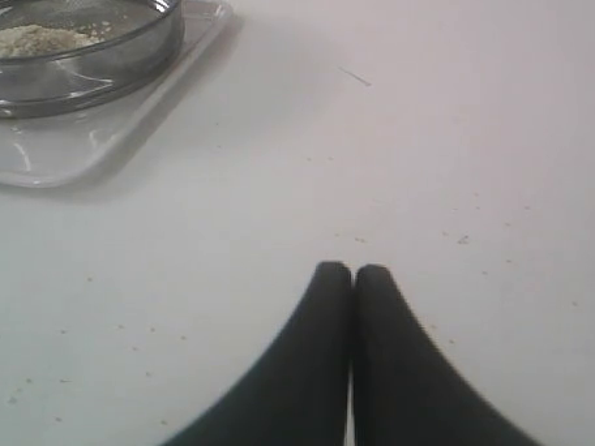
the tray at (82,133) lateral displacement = 17.6 cm left
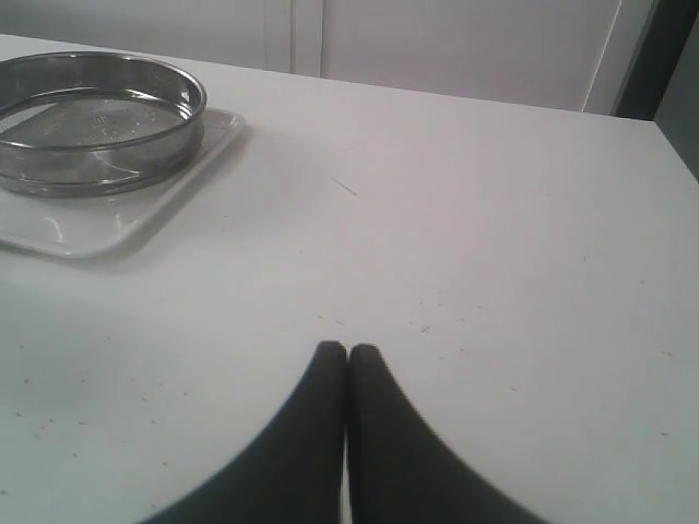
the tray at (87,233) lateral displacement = 19.0 cm left
